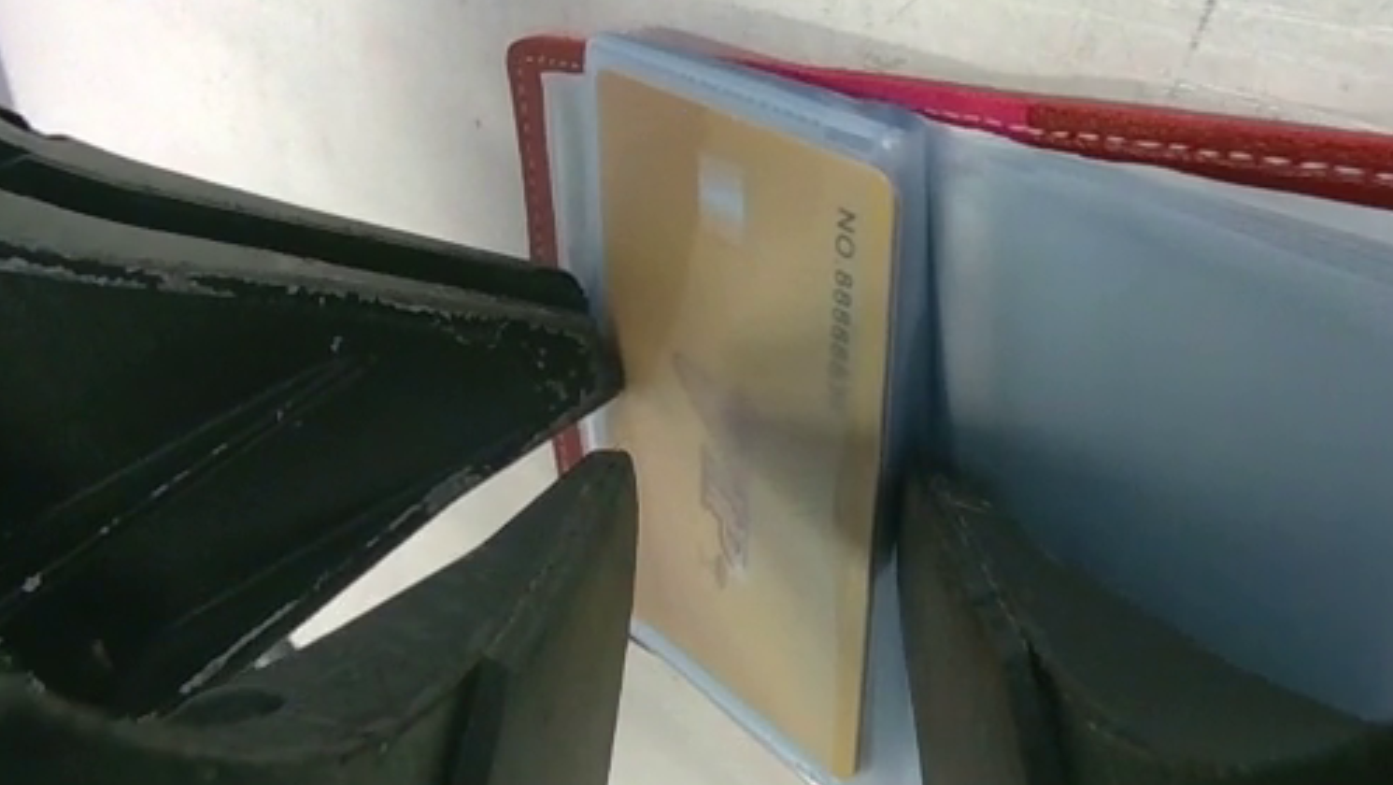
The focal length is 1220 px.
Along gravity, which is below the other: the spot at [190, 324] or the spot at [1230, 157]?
the spot at [1230, 157]
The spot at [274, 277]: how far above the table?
5.5 centimeters
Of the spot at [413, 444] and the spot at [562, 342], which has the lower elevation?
the spot at [562, 342]
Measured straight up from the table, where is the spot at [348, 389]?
5.0 centimeters
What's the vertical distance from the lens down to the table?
10.0 centimeters
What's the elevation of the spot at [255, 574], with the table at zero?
6.6 centimeters
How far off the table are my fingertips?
1.8 centimeters
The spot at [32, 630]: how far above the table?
9.1 centimeters
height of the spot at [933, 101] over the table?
0.0 centimeters
